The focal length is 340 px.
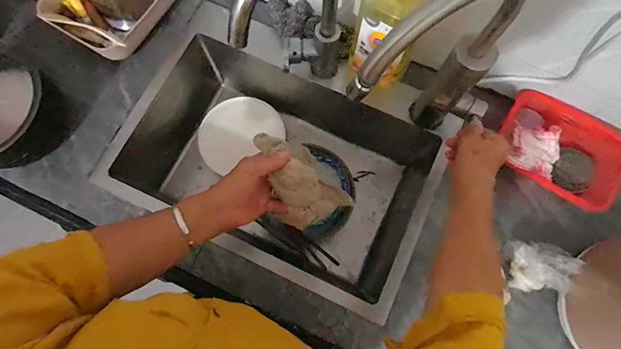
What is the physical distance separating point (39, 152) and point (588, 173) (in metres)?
0.951

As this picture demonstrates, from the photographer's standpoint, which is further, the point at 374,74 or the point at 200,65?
the point at 200,65

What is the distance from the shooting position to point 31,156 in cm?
57.9

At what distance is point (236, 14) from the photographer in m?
0.352

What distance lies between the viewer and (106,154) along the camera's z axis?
1.992 feet

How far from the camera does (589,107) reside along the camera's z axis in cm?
59.1

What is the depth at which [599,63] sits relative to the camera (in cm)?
49.0

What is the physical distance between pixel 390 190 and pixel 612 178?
15.29 inches

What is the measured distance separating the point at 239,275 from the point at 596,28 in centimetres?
63.3

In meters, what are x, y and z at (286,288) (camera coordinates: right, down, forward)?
(-0.041, 0.193, 0.569)

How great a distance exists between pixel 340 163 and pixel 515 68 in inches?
13.40

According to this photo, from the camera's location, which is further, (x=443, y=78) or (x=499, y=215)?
(x=499, y=215)

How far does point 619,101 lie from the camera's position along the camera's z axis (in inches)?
21.93

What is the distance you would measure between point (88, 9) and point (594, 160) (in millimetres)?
957

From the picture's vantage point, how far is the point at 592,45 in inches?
18.36

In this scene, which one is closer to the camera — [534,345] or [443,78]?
[443,78]

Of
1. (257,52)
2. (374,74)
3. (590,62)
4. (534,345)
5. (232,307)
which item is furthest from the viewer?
(257,52)

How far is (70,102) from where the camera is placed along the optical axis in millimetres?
597

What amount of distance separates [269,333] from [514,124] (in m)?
0.517

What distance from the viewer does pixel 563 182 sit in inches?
23.83

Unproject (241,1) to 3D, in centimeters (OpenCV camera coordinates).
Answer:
(-7.0, -17.6, 34.0)

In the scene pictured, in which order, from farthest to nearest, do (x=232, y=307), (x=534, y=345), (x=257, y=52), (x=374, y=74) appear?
(x=257, y=52), (x=534, y=345), (x=232, y=307), (x=374, y=74)

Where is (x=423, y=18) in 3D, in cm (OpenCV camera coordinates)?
(9.6, -13.3, 28.5)
